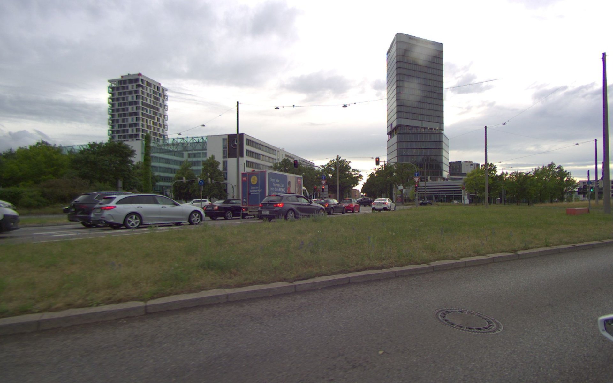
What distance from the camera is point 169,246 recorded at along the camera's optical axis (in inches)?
253

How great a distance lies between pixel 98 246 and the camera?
6289 mm

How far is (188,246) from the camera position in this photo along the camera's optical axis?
21.6 ft

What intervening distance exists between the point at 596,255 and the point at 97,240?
38.5 feet

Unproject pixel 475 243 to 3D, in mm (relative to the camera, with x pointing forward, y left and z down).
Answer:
(7983, -4231, 1219)

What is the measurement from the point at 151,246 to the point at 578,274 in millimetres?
8257

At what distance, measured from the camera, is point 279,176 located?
67.4 feet

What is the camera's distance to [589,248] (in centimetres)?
859

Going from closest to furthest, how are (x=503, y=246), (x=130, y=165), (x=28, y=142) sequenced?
(x=503, y=246) < (x=130, y=165) < (x=28, y=142)

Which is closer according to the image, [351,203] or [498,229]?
[498,229]

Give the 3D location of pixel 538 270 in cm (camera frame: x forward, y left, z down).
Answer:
(602, -439, 141)

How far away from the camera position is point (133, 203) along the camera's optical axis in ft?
42.6

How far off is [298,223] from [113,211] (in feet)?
24.8

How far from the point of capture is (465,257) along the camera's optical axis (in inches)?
265

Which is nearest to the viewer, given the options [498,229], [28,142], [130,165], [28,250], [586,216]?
[28,250]

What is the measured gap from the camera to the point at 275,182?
20185mm

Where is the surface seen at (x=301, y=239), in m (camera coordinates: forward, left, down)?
(6.57, 0.16, 0.93)

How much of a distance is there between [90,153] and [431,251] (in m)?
63.5

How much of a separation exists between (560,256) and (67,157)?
76.3 meters

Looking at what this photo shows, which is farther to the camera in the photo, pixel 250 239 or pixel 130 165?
pixel 130 165

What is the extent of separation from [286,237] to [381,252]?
2149 mm

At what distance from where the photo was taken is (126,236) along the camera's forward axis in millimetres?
7365

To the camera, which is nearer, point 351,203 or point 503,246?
point 503,246
